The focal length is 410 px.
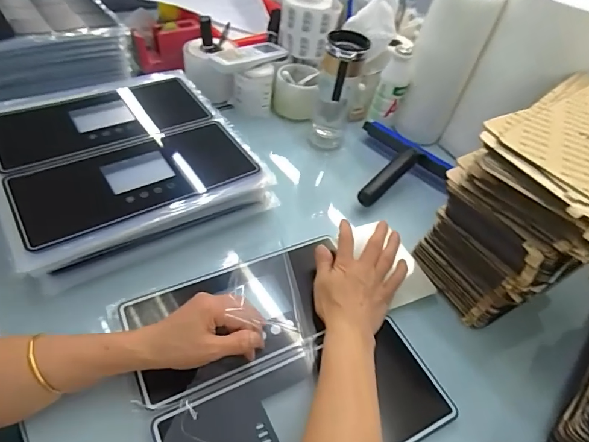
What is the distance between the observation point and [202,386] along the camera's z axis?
0.413 metres

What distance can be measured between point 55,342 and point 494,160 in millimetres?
463

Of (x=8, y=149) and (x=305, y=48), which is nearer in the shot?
(x=8, y=149)

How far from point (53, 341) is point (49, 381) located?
0.036 meters

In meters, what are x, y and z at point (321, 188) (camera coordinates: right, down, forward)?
(0.054, -0.067, 0.848)

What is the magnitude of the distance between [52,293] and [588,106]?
654 millimetres

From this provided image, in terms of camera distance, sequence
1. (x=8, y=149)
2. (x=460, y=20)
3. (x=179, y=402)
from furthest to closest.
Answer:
1. (x=460, y=20)
2. (x=8, y=149)
3. (x=179, y=402)

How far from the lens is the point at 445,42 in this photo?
0.664m

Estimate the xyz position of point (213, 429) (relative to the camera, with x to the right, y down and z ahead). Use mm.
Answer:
(-79, 202, 393)

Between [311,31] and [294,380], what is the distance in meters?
0.580

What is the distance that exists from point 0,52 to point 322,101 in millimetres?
523

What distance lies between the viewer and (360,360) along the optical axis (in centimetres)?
39.8

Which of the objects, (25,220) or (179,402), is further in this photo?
(25,220)

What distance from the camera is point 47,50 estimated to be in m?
0.642

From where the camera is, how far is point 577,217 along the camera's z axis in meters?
0.366

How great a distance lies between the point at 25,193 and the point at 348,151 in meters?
0.538

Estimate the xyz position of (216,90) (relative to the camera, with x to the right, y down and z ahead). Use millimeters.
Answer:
(-143, -238, 743)

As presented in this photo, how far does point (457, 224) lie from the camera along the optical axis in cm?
49.7

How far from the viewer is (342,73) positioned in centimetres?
60.0

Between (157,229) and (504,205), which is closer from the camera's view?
(504,205)

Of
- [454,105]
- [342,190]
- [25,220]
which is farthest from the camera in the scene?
[342,190]

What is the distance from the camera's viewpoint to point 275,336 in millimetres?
461

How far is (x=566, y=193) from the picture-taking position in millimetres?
378
